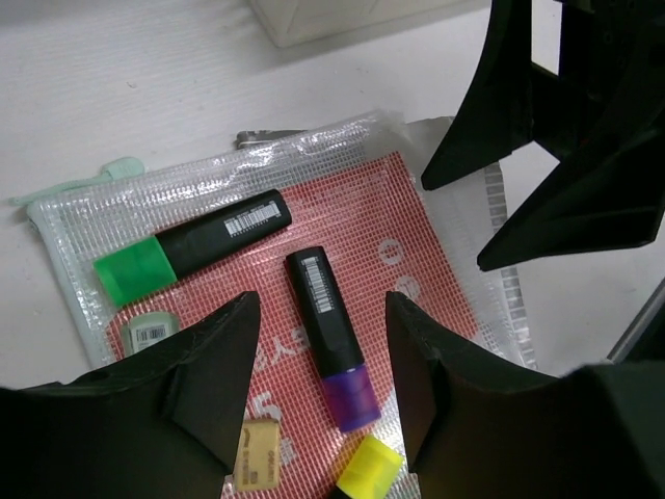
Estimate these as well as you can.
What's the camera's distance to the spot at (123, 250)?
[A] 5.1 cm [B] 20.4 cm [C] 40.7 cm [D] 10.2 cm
[B]

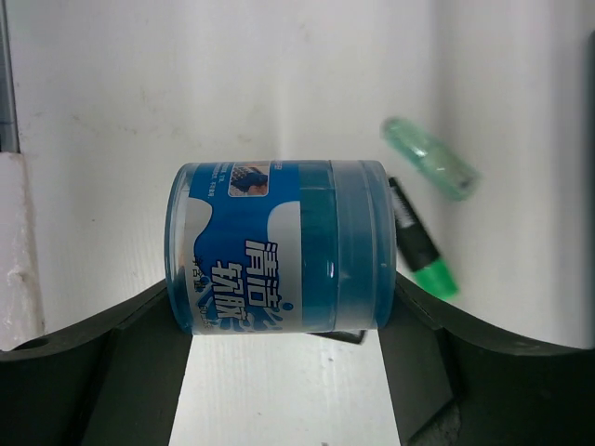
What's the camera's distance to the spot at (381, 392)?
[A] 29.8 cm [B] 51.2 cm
[A]

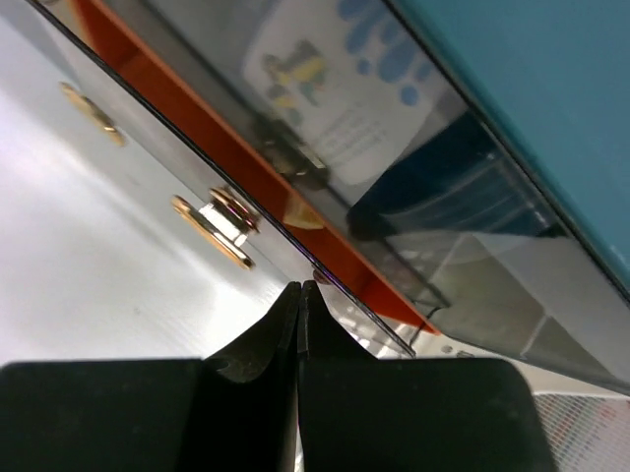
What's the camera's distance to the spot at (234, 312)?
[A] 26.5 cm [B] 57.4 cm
[A]

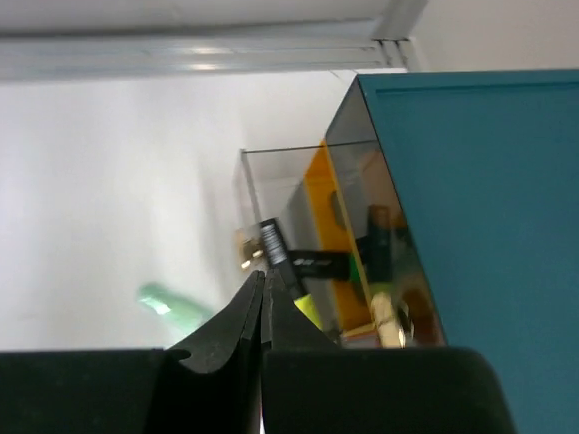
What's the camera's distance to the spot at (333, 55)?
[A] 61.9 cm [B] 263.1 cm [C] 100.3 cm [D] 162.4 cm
[A]

